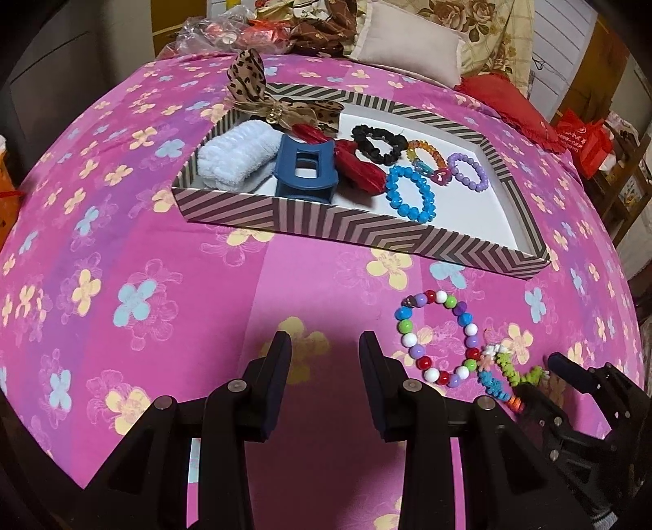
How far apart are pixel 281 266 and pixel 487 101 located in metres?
0.81

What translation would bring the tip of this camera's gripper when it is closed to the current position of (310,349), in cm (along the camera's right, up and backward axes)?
(-0.9, -1.0, -1.5)

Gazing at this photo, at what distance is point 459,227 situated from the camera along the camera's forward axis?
21.3 cm

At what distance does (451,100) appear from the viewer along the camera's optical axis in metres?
0.39

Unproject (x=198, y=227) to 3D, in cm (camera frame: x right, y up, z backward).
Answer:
(-10.0, 3.6, -17.6)

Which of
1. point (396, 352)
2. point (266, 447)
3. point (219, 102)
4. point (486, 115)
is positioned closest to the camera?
point (266, 447)

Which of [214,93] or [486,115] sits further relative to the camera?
[486,115]

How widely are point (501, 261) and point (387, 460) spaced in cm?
17.6

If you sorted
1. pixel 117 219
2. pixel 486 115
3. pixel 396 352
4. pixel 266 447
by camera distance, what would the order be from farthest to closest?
pixel 486 115, pixel 117 219, pixel 396 352, pixel 266 447

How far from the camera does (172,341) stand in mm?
134

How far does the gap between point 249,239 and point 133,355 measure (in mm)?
120

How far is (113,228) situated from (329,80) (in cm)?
43.8

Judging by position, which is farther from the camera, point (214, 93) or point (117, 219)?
point (214, 93)

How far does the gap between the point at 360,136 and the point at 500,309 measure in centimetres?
22.4

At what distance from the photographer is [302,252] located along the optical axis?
0.581 feet

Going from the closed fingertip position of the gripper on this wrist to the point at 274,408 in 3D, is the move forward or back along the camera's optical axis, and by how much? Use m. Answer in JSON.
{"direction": "back", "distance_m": 0.055}

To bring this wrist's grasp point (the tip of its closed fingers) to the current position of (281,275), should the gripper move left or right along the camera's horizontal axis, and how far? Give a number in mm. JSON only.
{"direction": "left", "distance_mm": 30}

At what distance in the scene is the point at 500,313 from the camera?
6.84 inches

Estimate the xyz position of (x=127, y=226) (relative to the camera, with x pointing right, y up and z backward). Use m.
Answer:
(-0.177, 0.043, -0.169)

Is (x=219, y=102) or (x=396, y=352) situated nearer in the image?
(x=396, y=352)

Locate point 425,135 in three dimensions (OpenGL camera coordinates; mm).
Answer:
(139, 194, -293)

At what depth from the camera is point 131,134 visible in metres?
0.24

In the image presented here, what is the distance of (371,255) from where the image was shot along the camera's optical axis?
0.18 metres

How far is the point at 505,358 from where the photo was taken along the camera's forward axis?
14.9cm

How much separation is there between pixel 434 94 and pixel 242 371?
54.5 centimetres

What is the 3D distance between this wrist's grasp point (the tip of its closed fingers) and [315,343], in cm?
1.9

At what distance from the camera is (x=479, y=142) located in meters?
0.28
